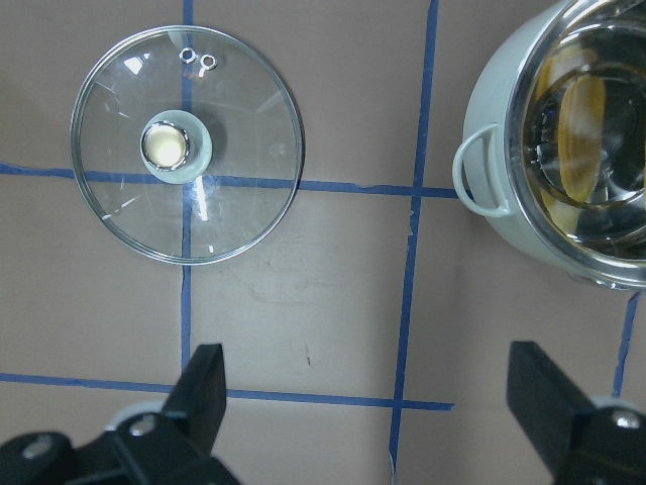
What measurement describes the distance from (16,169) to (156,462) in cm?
50.3

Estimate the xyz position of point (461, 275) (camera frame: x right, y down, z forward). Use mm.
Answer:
(140, 35, 488)

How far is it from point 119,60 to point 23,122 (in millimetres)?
121

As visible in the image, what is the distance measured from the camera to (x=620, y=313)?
49.2 cm

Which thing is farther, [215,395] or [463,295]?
[463,295]

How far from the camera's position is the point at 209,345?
139 mm

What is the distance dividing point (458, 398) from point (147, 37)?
488 millimetres

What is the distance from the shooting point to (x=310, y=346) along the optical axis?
49.8cm

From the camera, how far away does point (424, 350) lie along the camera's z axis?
1.627 feet

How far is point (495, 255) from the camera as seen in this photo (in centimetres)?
48.5

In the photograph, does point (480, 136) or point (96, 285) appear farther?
point (96, 285)

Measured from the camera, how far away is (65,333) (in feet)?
1.639

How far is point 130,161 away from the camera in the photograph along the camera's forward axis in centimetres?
47.9

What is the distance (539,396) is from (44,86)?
20.74 inches

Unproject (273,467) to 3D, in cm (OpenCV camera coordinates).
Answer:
(-5.9, 24.6, 51.0)

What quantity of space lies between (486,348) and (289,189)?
0.266 meters

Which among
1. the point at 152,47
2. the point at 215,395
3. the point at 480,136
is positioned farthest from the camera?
the point at 152,47

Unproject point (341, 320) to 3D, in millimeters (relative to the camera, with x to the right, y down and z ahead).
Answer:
(15, 84, 495)

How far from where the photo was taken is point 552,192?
42.3 cm

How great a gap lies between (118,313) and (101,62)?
256mm

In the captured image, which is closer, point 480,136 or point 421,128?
point 480,136

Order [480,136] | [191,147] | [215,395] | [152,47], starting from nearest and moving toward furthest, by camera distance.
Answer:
[215,395] → [480,136] → [191,147] → [152,47]

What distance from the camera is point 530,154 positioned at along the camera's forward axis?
417 millimetres
